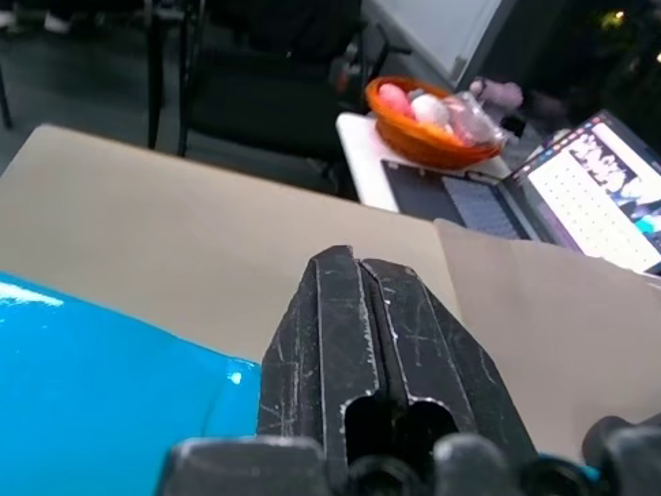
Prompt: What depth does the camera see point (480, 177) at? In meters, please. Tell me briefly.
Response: In camera coordinates, point (480, 177) has a depth of 1.01 meters.

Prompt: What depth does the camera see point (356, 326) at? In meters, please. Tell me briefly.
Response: The range from the camera to point (356, 326) is 0.07 meters.

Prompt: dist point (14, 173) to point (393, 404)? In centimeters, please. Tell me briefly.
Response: A straight line from point (14, 173) to point (393, 404) would be 45 centimeters long.

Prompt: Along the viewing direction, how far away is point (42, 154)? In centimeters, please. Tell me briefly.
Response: The estimated depth of point (42, 154) from the camera is 45 centimeters.

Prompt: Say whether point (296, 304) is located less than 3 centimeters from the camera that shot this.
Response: No.

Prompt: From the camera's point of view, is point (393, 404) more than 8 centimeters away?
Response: No.

